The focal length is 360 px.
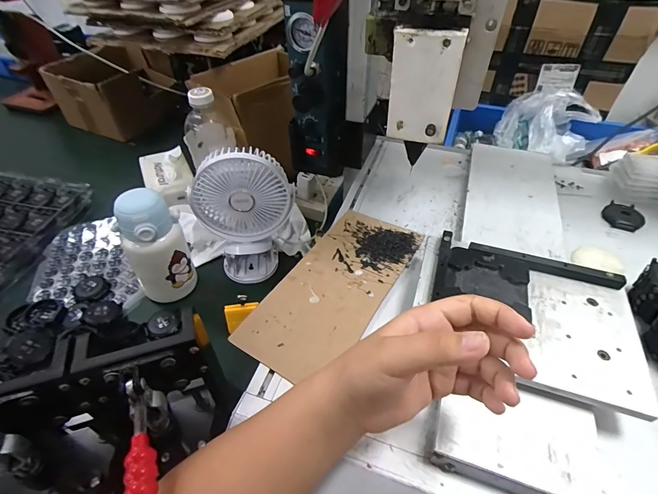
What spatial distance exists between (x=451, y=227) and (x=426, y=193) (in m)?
0.080

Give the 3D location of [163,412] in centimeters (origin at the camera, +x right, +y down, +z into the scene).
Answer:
(-13.8, 13.8, 29.6)

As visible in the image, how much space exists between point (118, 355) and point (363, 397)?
8.14 inches

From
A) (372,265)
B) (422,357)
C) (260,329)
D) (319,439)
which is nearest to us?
(422,357)

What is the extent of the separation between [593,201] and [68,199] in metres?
0.929

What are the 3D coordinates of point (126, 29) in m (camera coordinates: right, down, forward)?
(-0.451, -0.484, 0.791)

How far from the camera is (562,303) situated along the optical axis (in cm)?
34.9

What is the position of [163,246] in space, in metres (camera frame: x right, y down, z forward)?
(-0.233, -0.001, 0.501)

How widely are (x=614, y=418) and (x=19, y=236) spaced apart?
2.951 ft

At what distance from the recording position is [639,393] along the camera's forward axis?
0.285 meters

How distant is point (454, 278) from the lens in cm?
36.6

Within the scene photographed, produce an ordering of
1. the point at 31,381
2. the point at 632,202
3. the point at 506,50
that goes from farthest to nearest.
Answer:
the point at 506,50
the point at 632,202
the point at 31,381

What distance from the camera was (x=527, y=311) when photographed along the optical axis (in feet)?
1.093

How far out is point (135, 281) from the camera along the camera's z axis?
599 millimetres

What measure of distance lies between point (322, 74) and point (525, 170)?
337 millimetres

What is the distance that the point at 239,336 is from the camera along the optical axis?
0.368m

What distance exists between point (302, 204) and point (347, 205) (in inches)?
8.41

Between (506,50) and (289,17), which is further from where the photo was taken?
(506,50)

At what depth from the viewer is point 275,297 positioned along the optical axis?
400 millimetres

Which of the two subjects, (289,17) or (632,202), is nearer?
(289,17)

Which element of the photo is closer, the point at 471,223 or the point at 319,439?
the point at 319,439

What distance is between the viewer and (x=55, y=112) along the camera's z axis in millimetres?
1105

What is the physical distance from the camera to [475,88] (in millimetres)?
370
